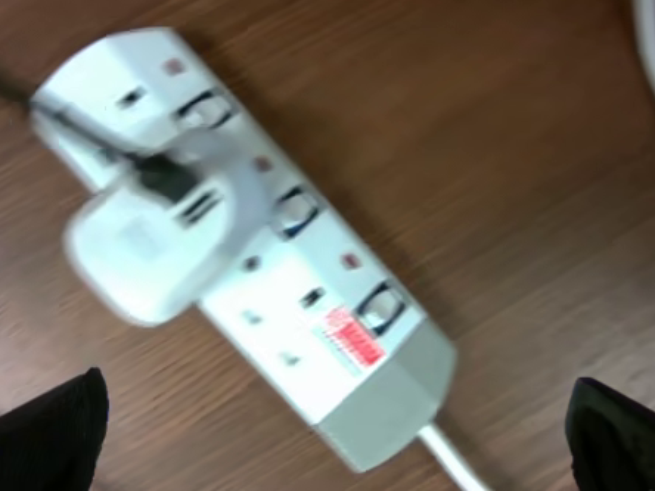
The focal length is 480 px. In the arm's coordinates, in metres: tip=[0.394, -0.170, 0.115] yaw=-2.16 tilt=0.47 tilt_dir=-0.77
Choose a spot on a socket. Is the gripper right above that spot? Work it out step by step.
Socket: at (312, 285)
Going straight down, the gripper lands at: (316, 318)
Gap right in the image ≈ -0.002 m
Gap up in the image ≈ 0.013 m
Image right, in the arm's axes = (cos(yaw), sin(yaw)) = (cos(-2.16), sin(-2.16)) = (-0.556, -0.831)
Image up, in the arm's axes = (-sin(yaw), cos(yaw)) = (0.831, -0.556)
Move = gap right × image right + gap up × image up = -0.002 × (-0.556, -0.831) + 0.013 × (0.831, -0.556) = (0.012, -0.006) m
Goal = tip + move = (0.394, -0.170) + (0.012, -0.006) = (0.406, -0.176) m
Length of the move = √(0.012² + (-0.006)²) = 0.013 m
Lined up (within 0.02 m)? 0.013 < 0.02, so yes
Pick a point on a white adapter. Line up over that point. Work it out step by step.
White adapter: at (148, 249)
Going straight down, the gripper lands at: (316, 318)
Gap right in the image ≈ -0.057 m
Gap up in the image ≈ 0.028 m
Image right, in the arm's axes = (cos(yaw), sin(yaw)) = (cos(-2.16), sin(-2.16)) = (-0.556, -0.831)
Image up, in the arm's axes = (-sin(yaw), cos(yaw)) = (0.831, -0.556)
Move = gap right × image right + gap up × image up = -0.057 × (-0.556, -0.831) + 0.028 × (0.831, -0.556) = (0.055, 0.032) m
Goal = tip + move = (0.394, -0.170) + (0.055, 0.032) = (0.449, -0.138) m
Length of the move = √(0.055² + 0.032²) = 0.064 m
Lined up before moving (within 0.02 m)? 0.064 ≥ 0.02, so no
